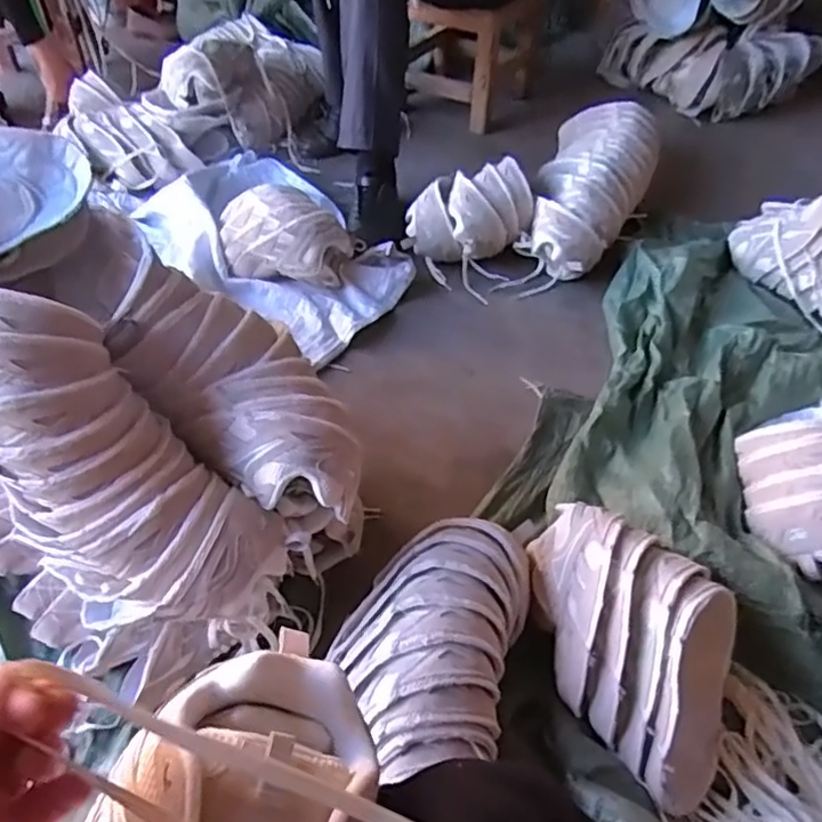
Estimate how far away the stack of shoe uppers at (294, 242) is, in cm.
121.9
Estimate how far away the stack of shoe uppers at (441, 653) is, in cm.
66.8
